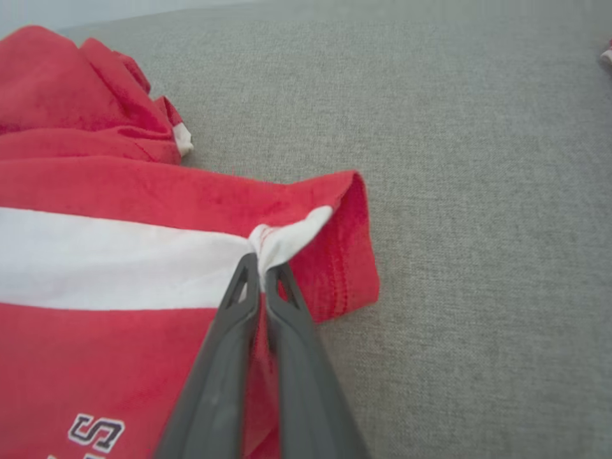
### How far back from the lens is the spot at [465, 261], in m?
0.133 m

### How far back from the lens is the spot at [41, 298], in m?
0.101 m

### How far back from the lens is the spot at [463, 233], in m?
0.140 m

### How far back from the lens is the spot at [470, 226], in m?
0.141 m

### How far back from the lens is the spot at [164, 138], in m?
0.136 m

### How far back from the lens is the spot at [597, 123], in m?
0.168 m

